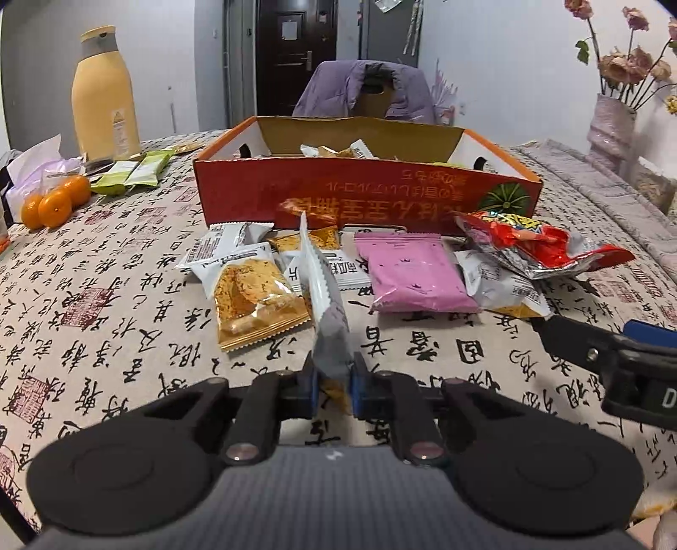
What is the distance between the crumpled red bag at pixel (533,243) and the purple jacket at pixel (330,89), measured point to point in centimeters? Roughly is fine. Spell it out.
One hundred sixteen centimetres.
Which one is more in the foreground, the yellow bottle at pixel (104,93) or the crumpled red bag at pixel (533,243)?
The crumpled red bag.
what depth is the orange-crumb packet at pixel (254,301) at
Answer in centimeters. Roughly is fine. Spell it out.
Nineteen centimetres.
I'm trying to figure out if the grey-white snack packet at pixel (326,313) or the pink packet at pixel (413,275) is closer to the camera. Which?
The grey-white snack packet.
How far does the spot at (564,381) lie from the point of view of this shot in centimeters? Roughly is fine. Spell it out.
Sixteen centimetres.
Checking: how far is the purple jacket at pixel (330,89) from my camera right now in centimeters? Roughly is fine. Spell it out.
One hundred eight centimetres.
